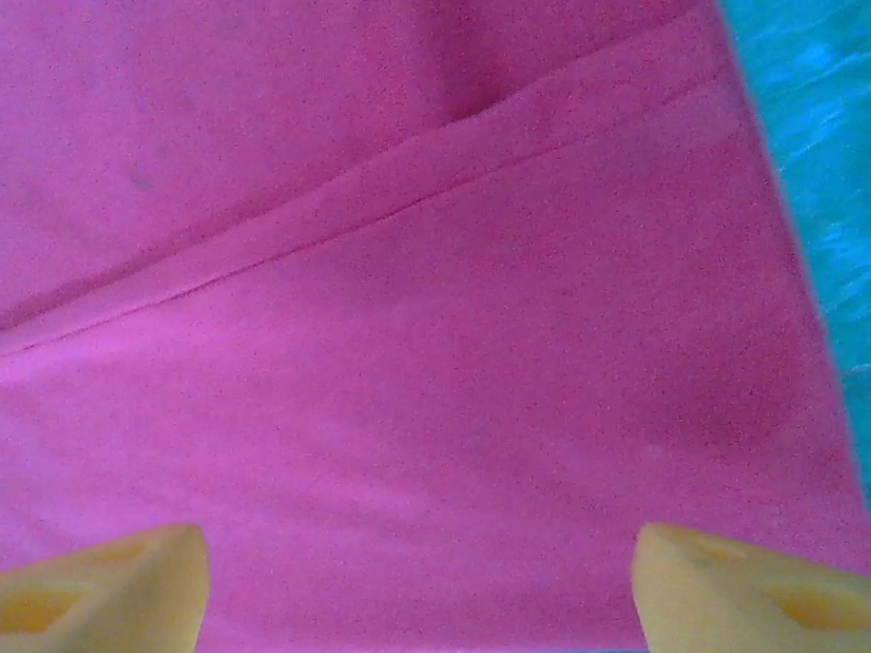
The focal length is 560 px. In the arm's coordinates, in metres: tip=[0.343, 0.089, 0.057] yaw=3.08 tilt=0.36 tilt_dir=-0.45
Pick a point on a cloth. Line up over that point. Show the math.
Cloth: pixel (414, 297)
Spot straight below the gripper: (477, 439)
Gap right in the picture ≈ -0.015 m
Gap up in the picture ≈ 0.032 m
Picture right, in the arm's axes = (cos(yaw), sin(yaw)) = (cos(3.08), sin(3.08)) = (-0.998, 0.062)
Picture up, in the arm's axes = (-sin(yaw), cos(yaw)) = (-0.062, -0.998)
Move = gap right × picture right + gap up × picture up = -0.015 × (-0.998, 0.062) + 0.032 × (-0.062, -0.998) = (0.013, -0.033) m
Target = tip + move = (0.343, 0.089) + (0.013, -0.033) = (0.356, 0.056) m
Length of the move = √(0.013² + (-0.033)²) = 0.035 m
Lined up before moving (within 0.02 m)? 0.035 ≥ 0.02, so no
